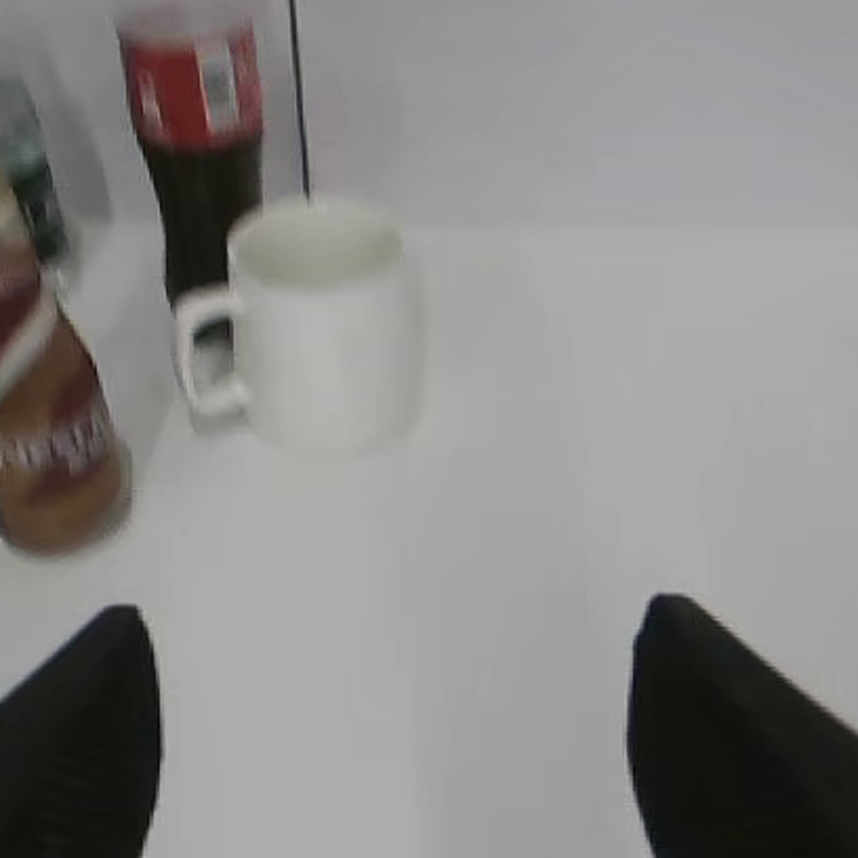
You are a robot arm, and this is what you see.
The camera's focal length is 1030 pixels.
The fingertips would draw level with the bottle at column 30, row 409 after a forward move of 0.251 metres.
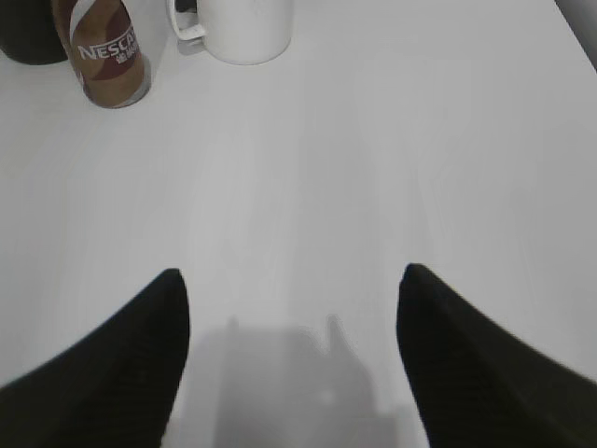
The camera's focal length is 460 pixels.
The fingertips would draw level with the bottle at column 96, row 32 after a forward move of 0.256 metres.
